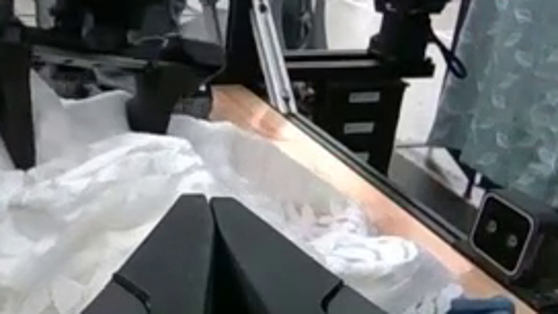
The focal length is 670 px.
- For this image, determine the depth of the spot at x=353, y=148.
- approximately 41.2 inches
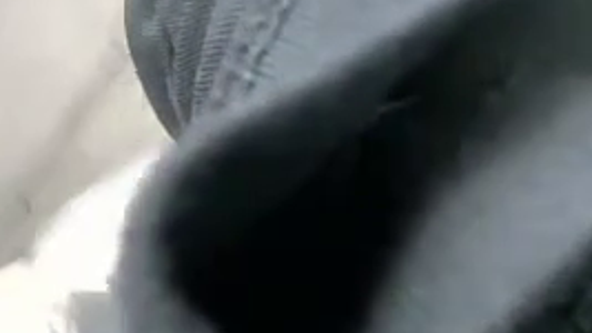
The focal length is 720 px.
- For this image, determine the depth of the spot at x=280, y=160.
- approximately 2.4 inches
